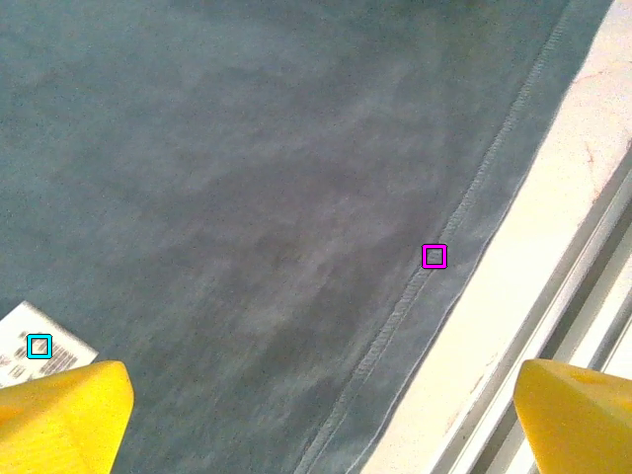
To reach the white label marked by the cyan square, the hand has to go left.
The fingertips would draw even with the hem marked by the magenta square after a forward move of 8 cm.
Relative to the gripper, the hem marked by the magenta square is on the right.
